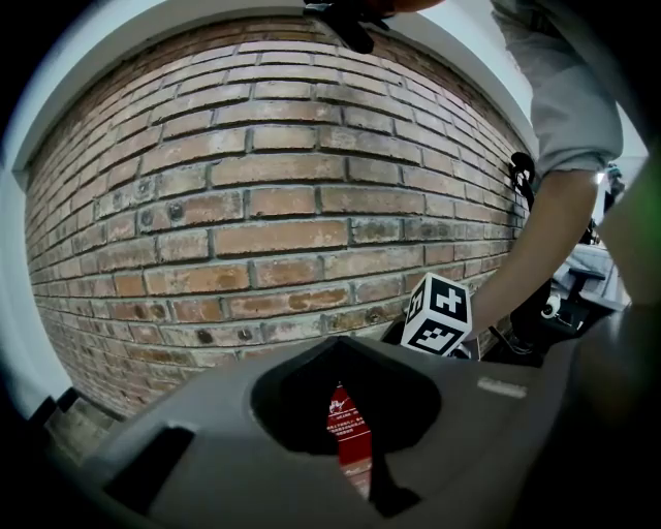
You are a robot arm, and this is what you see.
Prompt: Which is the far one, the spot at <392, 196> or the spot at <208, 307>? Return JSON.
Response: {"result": "spot at <392, 196>"}

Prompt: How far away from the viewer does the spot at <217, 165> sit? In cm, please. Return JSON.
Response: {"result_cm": 20.2}

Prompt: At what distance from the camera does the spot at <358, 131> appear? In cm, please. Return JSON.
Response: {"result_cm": 25.0}

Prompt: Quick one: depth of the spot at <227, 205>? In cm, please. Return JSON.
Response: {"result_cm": 22.0}

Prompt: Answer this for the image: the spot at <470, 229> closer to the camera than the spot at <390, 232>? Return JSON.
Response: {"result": false}

